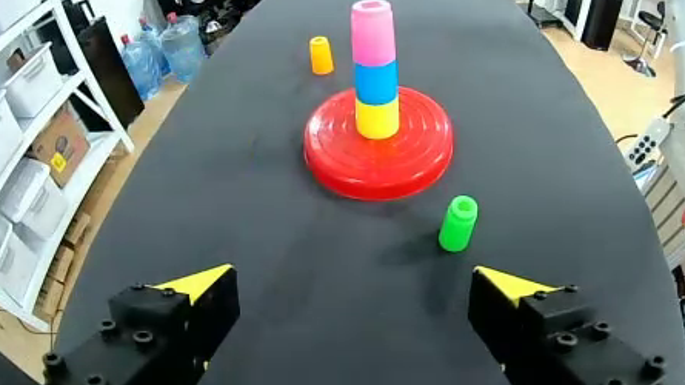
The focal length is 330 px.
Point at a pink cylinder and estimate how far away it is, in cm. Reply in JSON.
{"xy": [373, 26], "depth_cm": 26.7}
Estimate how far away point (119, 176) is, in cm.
135.2
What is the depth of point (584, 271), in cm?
23.6
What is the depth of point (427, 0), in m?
0.697
